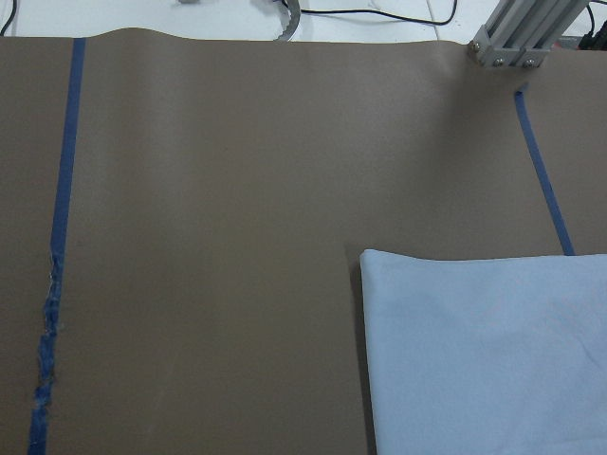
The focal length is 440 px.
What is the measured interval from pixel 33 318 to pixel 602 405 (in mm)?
404

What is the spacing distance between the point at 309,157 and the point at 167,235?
0.430 ft

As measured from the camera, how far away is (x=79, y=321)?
296 millimetres

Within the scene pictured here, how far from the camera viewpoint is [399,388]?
0.996 ft

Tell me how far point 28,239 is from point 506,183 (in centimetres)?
38.3

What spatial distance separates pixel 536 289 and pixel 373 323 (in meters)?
0.14

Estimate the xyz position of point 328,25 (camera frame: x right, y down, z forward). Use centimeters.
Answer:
(3.2, -26.7, 57.4)

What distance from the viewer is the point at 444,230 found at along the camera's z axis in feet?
1.18

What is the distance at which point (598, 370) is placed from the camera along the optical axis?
1.079 feet

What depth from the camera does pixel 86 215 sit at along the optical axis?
0.32 m

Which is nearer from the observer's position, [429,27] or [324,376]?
[324,376]

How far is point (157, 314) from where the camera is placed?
11.99 inches

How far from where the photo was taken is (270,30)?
0.56 meters

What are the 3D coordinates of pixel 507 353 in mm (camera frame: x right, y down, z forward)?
(150, 91, 325)

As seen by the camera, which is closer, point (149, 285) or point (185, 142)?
point (149, 285)

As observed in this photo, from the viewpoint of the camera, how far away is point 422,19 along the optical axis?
603 millimetres

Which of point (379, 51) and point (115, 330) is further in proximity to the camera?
point (379, 51)

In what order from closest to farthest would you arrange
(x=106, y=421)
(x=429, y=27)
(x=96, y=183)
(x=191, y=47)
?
(x=106, y=421) < (x=96, y=183) < (x=191, y=47) < (x=429, y=27)

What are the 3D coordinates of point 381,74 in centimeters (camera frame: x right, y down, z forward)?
(7.3, -14.6, 41.4)

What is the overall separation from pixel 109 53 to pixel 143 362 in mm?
263

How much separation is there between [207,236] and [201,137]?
0.285ft

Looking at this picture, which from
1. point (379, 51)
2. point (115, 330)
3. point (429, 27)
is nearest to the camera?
point (115, 330)

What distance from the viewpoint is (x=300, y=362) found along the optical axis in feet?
1.00
